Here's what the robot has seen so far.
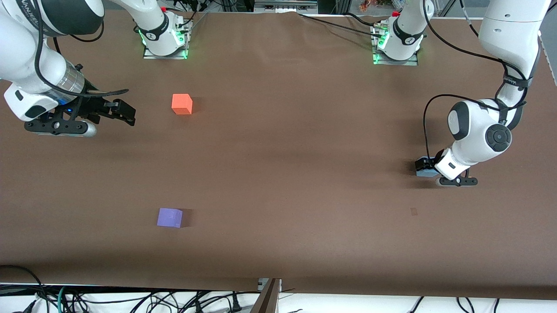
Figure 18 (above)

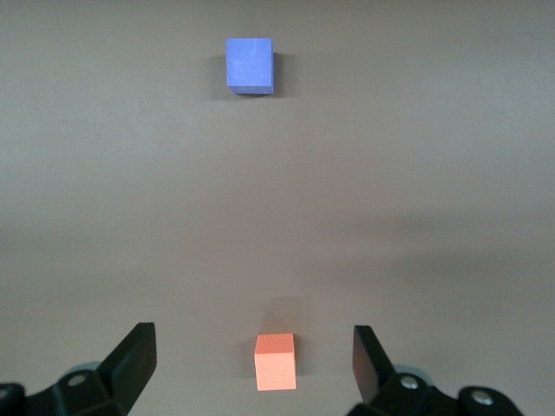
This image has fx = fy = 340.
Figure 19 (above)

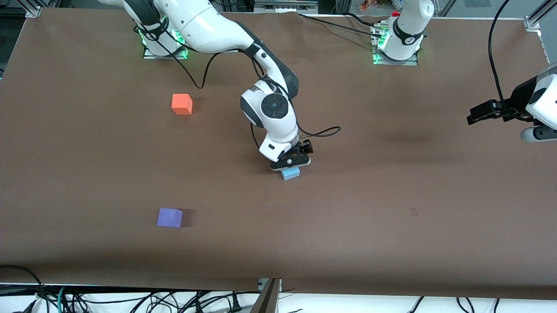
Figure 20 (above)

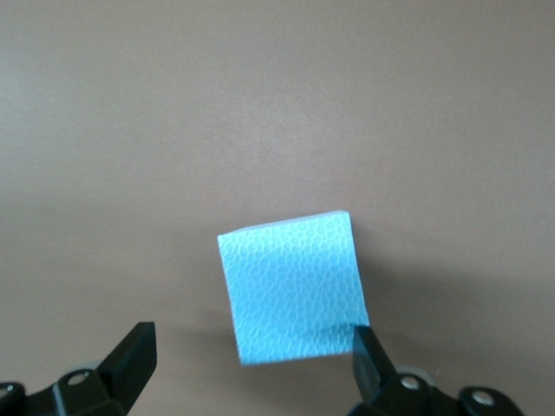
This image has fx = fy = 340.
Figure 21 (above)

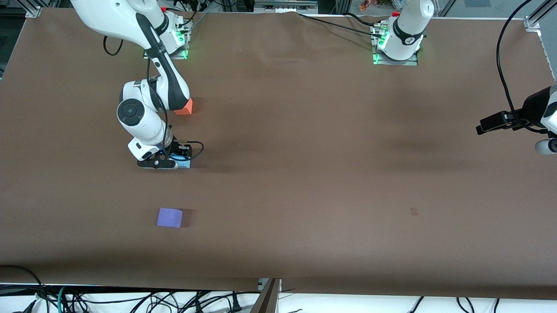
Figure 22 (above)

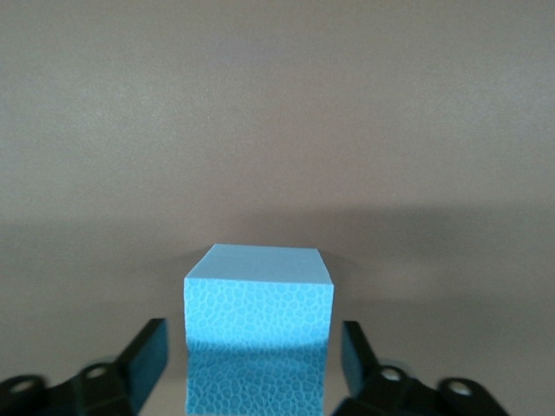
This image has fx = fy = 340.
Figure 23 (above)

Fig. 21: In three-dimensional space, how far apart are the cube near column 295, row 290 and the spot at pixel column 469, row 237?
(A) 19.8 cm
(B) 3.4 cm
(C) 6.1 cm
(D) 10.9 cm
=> D
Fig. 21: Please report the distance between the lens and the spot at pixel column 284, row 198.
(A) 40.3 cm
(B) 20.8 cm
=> B
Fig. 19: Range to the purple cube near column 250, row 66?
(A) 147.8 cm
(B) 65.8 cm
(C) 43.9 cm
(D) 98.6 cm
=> C
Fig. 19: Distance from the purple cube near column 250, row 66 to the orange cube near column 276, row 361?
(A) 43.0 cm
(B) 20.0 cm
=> A
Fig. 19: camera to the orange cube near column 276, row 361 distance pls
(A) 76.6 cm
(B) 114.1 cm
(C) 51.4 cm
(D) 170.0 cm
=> C
